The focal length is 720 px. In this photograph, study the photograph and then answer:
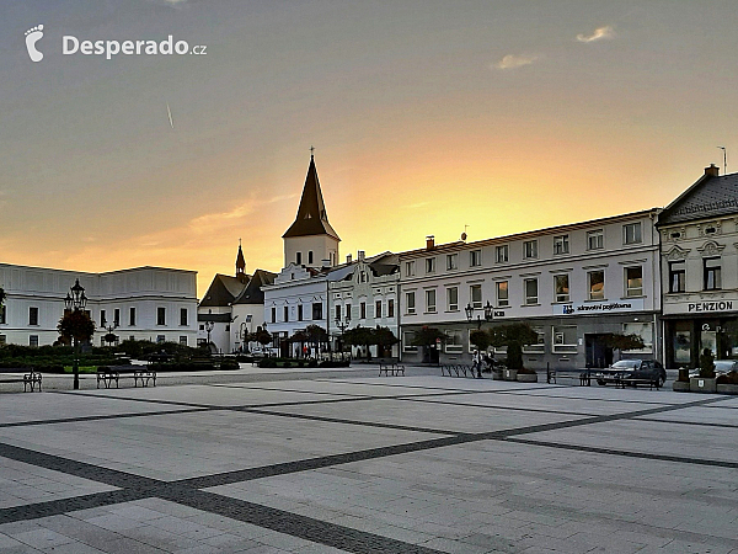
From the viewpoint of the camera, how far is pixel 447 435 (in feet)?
43.1

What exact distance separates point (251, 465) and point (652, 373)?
905 inches

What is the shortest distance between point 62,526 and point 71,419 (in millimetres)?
9477

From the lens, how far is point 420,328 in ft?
191

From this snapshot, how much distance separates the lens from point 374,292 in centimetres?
6425

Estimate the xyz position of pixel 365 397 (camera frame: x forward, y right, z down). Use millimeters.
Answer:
(22438, -96, 3748)

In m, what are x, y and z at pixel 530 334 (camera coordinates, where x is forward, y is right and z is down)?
(37.69, 8.49, 3.00)

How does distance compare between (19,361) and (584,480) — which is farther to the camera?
(19,361)

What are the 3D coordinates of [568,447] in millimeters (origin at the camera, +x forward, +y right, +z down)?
(11836, 3295, 2808)

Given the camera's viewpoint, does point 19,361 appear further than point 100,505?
Yes

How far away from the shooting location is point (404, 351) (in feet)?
198

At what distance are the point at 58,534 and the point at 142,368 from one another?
886 inches

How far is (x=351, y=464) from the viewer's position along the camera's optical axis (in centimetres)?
1000

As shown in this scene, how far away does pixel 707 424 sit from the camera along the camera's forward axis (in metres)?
15.6

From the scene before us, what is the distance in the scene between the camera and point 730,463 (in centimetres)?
1040

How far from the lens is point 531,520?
700cm

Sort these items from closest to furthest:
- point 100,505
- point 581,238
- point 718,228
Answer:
point 100,505 → point 718,228 → point 581,238

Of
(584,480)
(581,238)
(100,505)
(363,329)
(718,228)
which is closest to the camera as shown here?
(100,505)

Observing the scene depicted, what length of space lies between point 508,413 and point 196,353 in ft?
144

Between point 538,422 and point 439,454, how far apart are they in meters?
5.25

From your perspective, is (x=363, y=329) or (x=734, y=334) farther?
(x=363, y=329)

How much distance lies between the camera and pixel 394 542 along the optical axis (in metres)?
6.26

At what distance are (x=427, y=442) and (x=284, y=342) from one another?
66297 millimetres
